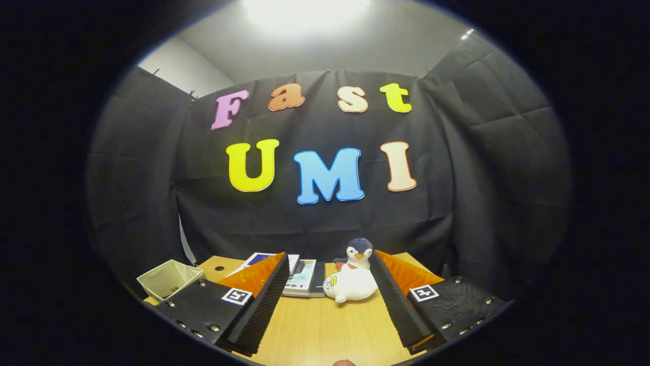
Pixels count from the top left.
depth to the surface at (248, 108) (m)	0.87
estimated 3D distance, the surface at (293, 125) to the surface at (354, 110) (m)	0.37
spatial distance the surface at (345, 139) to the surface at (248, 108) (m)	0.68
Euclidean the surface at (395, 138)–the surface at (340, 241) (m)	0.73
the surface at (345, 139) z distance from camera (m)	0.87
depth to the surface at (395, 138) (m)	0.86
